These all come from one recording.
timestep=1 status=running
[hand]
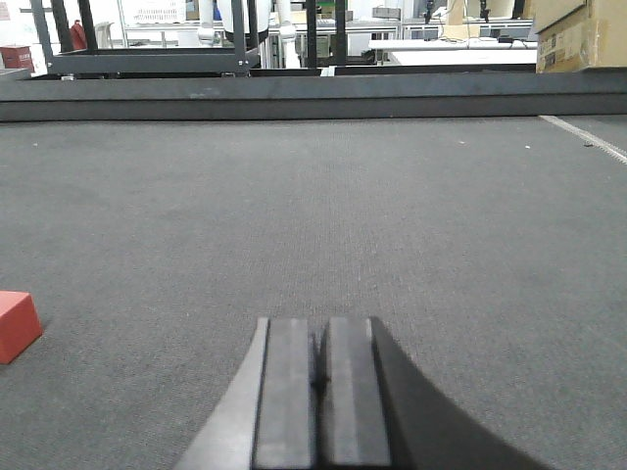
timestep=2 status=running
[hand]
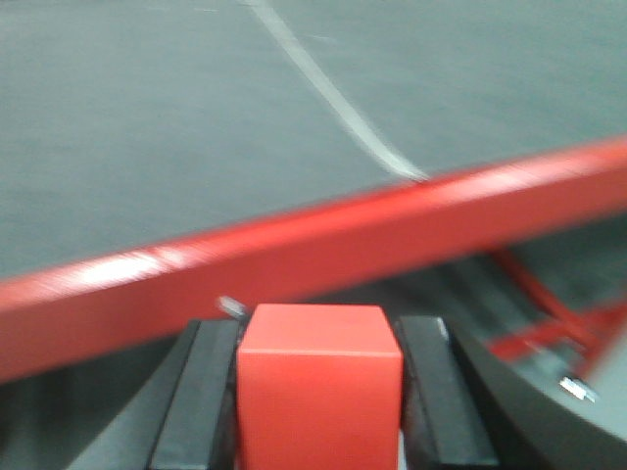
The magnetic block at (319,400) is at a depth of 3.6 inches.
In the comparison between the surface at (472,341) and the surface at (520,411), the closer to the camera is the surface at (520,411).
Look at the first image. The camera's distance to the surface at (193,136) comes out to 33.3 inches.
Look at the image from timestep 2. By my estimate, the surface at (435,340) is 3.8 inches from the camera.
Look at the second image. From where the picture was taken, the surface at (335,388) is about 3.6 inches away.
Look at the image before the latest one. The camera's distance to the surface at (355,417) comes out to 3.2 inches.
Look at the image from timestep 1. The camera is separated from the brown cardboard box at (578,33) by 34.4 inches.
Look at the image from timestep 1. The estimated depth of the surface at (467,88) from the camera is 35.7 inches.
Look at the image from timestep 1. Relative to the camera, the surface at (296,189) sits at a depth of 23.9 inches.
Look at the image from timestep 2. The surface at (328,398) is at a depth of 3.6 inches.
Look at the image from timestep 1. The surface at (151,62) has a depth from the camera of 61.7 inches.
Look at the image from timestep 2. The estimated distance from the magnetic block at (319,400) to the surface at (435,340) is 1.0 inches.
